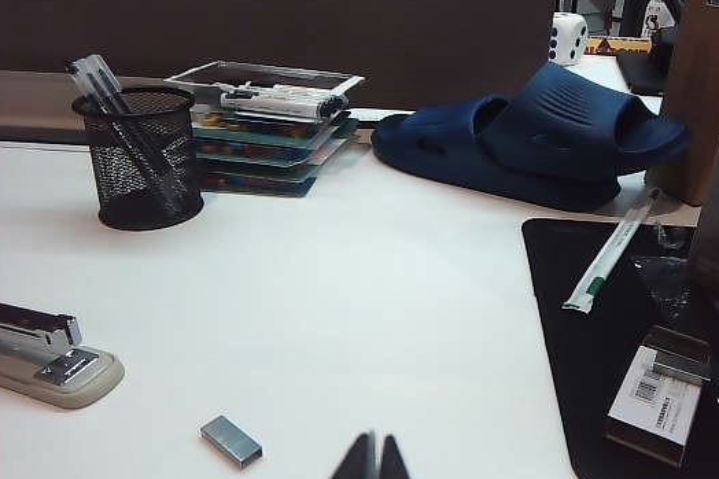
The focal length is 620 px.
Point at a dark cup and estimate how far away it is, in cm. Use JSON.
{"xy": [142, 147], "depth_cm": 49.8}
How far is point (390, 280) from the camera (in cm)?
46.1
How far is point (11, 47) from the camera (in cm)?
75.4
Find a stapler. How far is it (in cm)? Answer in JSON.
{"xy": [37, 360], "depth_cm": 33.8}
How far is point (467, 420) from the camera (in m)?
0.34
